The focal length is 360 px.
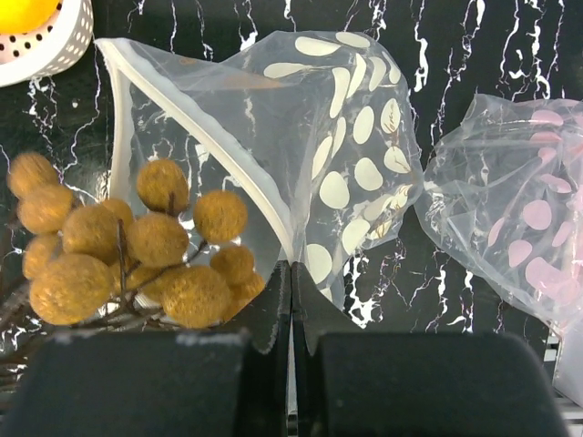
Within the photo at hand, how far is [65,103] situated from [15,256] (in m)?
0.154

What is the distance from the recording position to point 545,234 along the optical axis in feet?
1.022

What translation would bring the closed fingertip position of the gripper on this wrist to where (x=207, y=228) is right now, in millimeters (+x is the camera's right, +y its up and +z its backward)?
(-36, 17, -4)

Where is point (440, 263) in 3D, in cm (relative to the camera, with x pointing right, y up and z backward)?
(16.4, -4.7, -40.3)

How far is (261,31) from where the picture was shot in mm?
338

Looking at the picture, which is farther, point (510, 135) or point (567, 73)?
point (567, 73)

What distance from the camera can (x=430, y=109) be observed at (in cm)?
37.4

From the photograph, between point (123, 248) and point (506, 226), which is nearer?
point (123, 248)

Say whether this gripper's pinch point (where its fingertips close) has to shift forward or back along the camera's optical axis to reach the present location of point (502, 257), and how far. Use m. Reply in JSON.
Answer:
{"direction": "forward", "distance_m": 0.150}

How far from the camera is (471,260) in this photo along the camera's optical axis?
0.963 feet

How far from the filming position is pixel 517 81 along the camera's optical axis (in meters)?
0.382

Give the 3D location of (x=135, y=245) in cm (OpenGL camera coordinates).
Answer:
(-5.9, -0.8, -13.2)

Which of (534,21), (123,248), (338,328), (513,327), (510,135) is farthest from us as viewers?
(513,327)

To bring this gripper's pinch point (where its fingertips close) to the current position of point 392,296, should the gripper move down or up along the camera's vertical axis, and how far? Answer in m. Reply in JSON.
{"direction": "down", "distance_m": 0.064}

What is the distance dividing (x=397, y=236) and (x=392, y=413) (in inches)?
14.73

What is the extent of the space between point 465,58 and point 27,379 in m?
0.435

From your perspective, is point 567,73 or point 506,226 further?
point 567,73

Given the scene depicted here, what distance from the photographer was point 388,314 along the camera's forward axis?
1.325ft

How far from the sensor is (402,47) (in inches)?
14.13

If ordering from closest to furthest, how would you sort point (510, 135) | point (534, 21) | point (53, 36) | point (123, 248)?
point (123, 248), point (53, 36), point (510, 135), point (534, 21)

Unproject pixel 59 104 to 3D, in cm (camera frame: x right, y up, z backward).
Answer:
(-21.7, 10.9, -32.4)

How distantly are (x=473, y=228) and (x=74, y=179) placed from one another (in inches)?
14.19

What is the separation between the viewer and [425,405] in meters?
0.030

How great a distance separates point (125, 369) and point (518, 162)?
360mm

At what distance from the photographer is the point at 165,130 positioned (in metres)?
0.337

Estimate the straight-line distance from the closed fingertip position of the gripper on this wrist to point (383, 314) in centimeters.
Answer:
28.6

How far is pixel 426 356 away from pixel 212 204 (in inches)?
5.28
